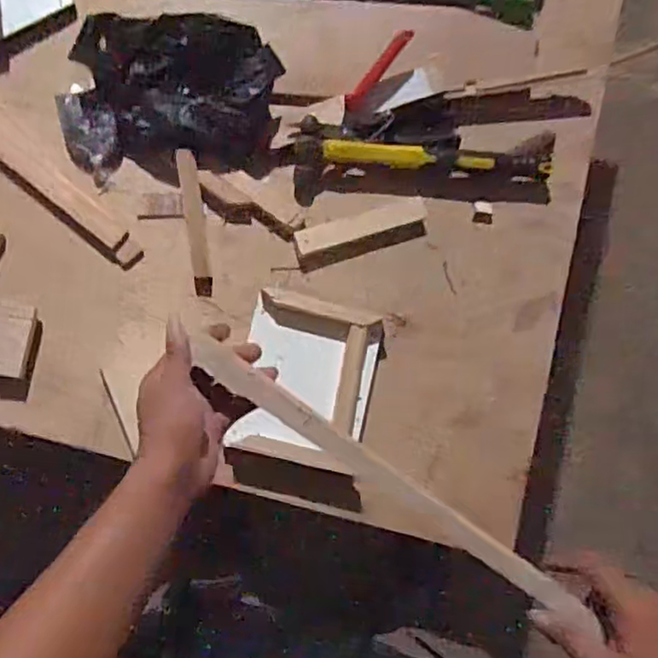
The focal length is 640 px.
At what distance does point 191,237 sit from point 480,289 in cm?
32.5

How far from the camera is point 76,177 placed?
0.696 metres

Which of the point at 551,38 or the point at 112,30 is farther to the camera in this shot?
the point at 551,38

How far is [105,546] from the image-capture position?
1.387 ft

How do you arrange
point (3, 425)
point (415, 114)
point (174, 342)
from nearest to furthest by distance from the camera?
point (174, 342)
point (3, 425)
point (415, 114)

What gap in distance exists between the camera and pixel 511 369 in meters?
0.746

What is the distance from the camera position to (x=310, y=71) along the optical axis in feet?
2.325

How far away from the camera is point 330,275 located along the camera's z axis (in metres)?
0.726

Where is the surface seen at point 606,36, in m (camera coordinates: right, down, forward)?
(0.313, -0.336, 0.803)

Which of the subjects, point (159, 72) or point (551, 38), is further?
point (551, 38)

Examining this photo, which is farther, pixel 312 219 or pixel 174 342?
pixel 312 219

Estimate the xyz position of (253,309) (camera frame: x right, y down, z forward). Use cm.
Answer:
(-8.6, -2.2, 70.6)

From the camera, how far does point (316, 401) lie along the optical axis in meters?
0.689

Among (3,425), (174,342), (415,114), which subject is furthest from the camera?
(415,114)

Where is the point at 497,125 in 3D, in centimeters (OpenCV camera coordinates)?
(18.2, -22.5, 75.2)

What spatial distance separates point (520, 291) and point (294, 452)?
30.4 centimetres

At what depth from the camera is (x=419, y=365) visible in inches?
29.14

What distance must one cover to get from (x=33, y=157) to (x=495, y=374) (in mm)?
573

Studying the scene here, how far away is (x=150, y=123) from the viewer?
70.1 centimetres

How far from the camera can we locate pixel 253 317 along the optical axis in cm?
69.9

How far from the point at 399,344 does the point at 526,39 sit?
0.374m

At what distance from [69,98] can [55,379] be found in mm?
316

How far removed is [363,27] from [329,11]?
0.041 metres
